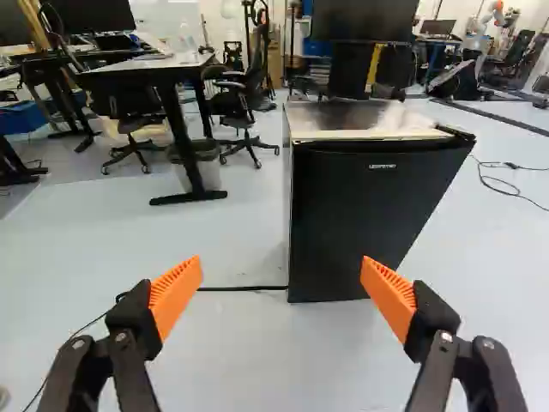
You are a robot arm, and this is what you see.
Between pixel (395, 231) and pixel (430, 318), which is further from where the shot was taken?
Answer: Pixel (395, 231)
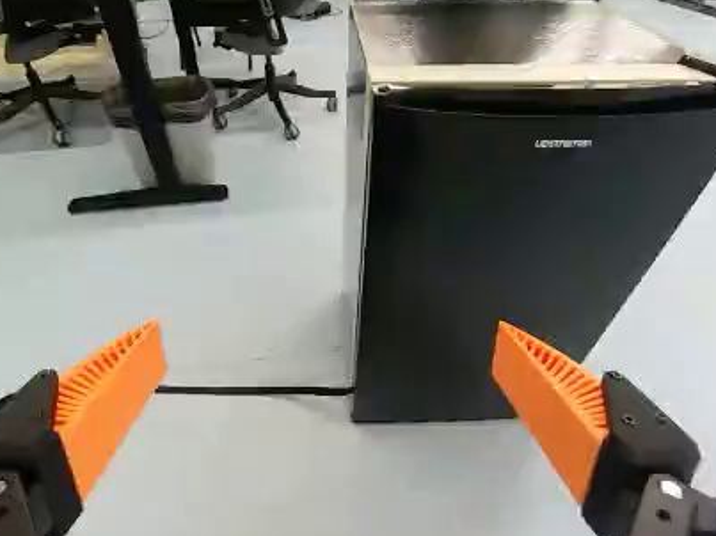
Between pixel (599, 263) and pixel (420, 210), which is further from where the shot was taken?
Answer: Pixel (599, 263)
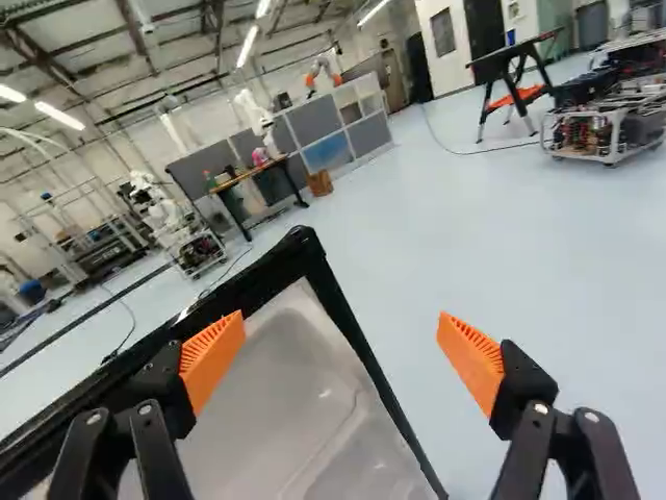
Between pixel (511, 138) and pixel (425, 39), which is further from where the shot was taken?
Answer: Pixel (425, 39)
